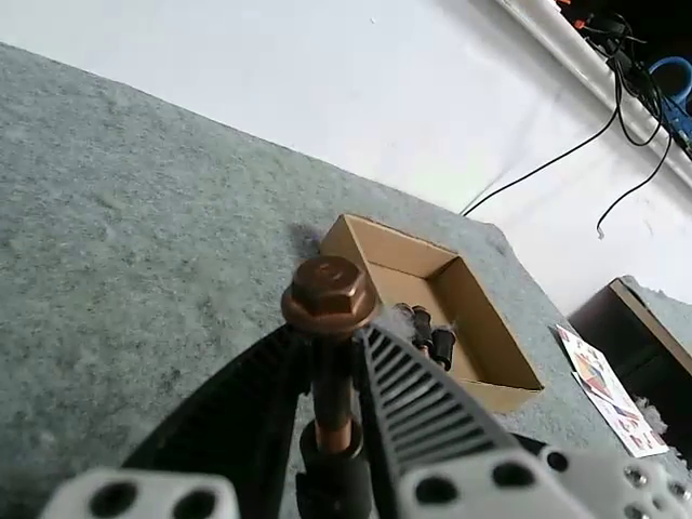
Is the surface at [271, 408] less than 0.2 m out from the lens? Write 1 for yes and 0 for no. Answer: 1
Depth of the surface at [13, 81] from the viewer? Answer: About 0.335 m.
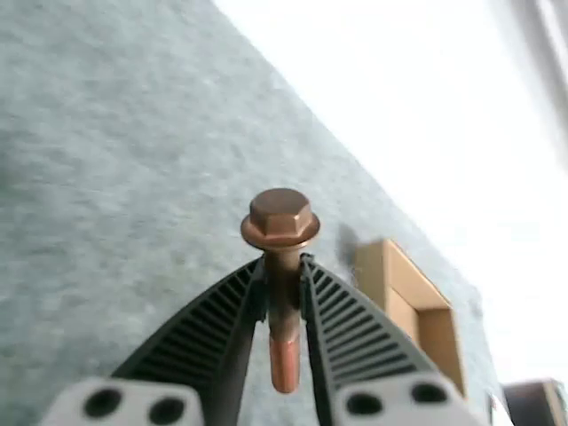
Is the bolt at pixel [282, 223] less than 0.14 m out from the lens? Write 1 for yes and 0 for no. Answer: 1
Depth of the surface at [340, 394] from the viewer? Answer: About 0.074 m.
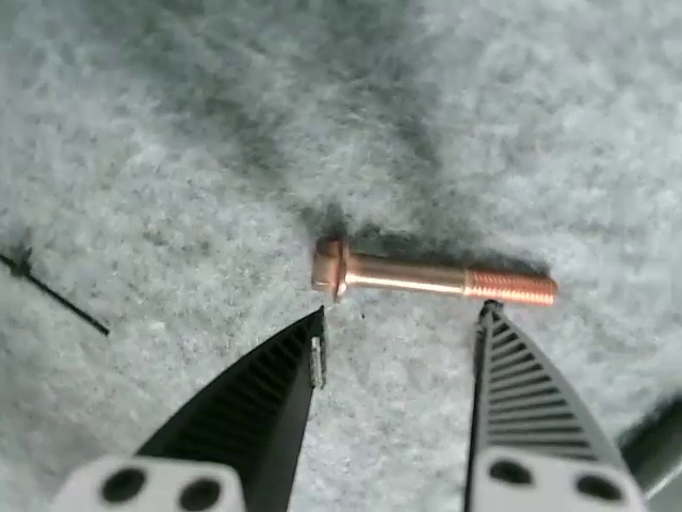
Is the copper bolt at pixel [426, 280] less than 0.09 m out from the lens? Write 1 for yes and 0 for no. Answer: 0
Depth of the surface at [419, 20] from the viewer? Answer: About 0.134 m.
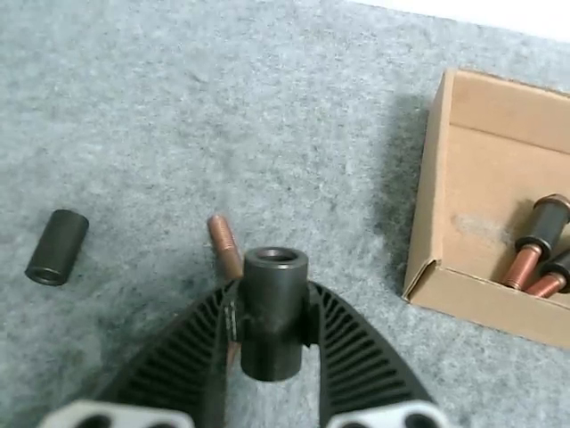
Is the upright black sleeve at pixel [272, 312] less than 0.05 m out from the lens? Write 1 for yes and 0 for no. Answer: 0
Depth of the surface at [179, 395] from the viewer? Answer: About 0.079 m.
